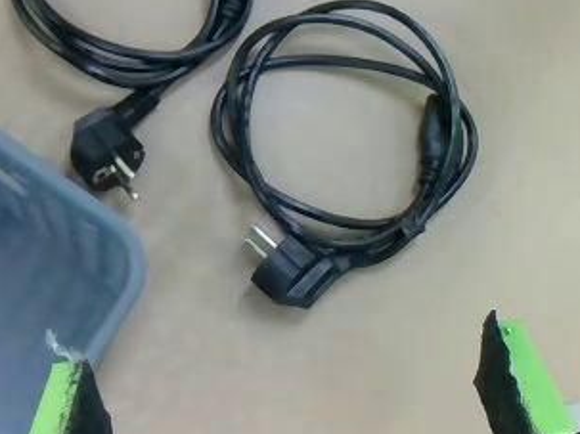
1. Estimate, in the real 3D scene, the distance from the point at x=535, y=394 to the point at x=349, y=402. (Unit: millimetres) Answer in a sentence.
The distance from the point at x=535, y=394 to the point at x=349, y=402 is 280 millimetres.
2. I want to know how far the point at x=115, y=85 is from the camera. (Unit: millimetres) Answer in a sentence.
By my estimate, the point at x=115, y=85 is 388 millimetres from the camera.
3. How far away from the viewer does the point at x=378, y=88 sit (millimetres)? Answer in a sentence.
In this image, the depth of the point at x=378, y=88 is roughly 435 millimetres.
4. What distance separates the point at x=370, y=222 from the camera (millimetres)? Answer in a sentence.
The scene depth at the point at x=370, y=222 is 402 millimetres.
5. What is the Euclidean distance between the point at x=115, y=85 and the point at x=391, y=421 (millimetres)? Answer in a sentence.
A straight line from the point at x=115, y=85 to the point at x=391, y=421 would be 251 millimetres long.
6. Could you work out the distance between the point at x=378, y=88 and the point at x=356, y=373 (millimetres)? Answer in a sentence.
The Euclidean distance from the point at x=378, y=88 to the point at x=356, y=373 measures 178 millimetres.
